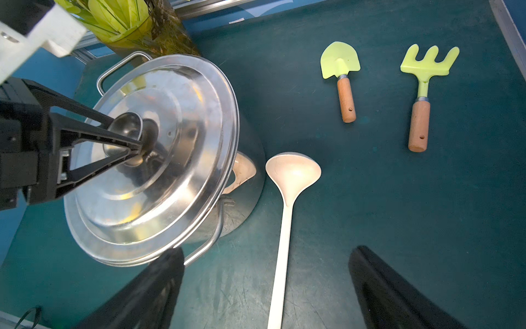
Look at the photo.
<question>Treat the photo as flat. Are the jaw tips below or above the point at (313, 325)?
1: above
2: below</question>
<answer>1</answer>
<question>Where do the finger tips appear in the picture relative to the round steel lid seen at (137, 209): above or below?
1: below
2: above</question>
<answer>1</answer>
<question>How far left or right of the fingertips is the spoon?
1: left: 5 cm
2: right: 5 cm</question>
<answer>2</answer>
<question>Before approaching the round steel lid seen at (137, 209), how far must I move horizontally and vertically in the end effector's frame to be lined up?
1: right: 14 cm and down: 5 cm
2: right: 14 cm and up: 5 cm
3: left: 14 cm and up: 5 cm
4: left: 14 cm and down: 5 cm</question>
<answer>4</answer>
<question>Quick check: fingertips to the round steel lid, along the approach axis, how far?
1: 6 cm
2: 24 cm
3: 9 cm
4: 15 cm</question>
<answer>3</answer>
